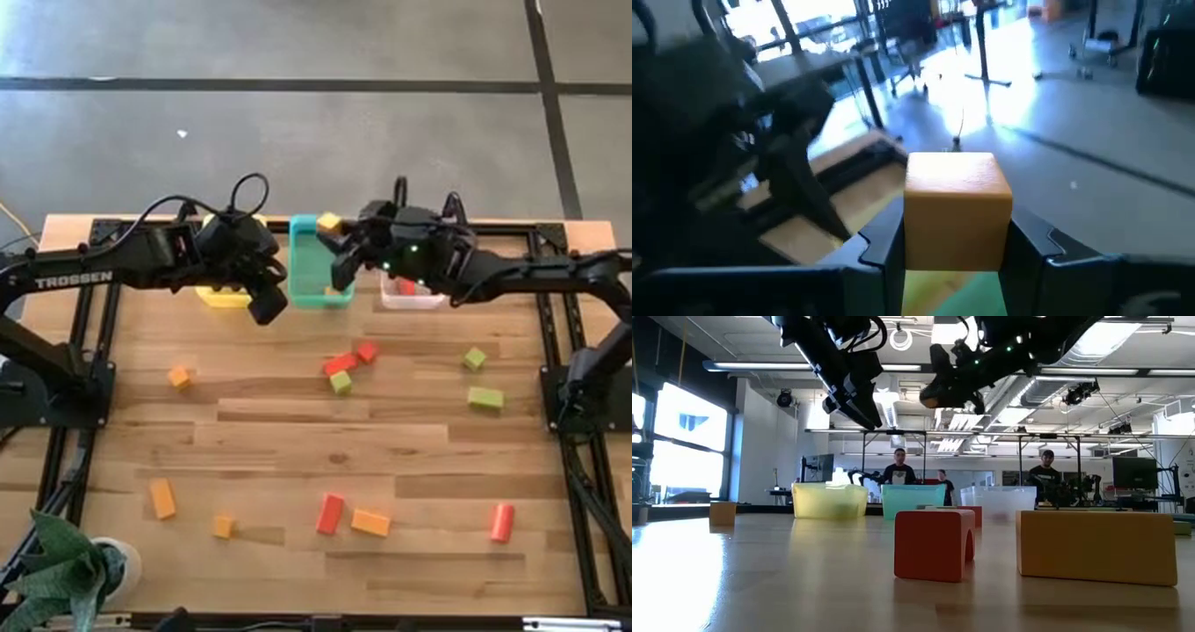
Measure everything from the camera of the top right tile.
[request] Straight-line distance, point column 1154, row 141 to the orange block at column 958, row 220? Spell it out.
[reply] Two hundred twenty-six centimetres
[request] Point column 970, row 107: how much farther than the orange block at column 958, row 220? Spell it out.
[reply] Two hundred sixty-four centimetres
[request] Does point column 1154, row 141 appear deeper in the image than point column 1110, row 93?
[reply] No
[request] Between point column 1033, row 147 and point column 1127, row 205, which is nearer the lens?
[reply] Point column 1127, row 205
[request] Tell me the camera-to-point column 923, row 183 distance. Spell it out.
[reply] Eight centimetres
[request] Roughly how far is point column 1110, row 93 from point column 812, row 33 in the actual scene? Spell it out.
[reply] Two hundred eighty-six centimetres
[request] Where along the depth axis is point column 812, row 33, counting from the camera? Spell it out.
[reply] Two hundred ninety-one centimetres
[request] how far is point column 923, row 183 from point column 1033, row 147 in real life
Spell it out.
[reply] Two hundred seven centimetres
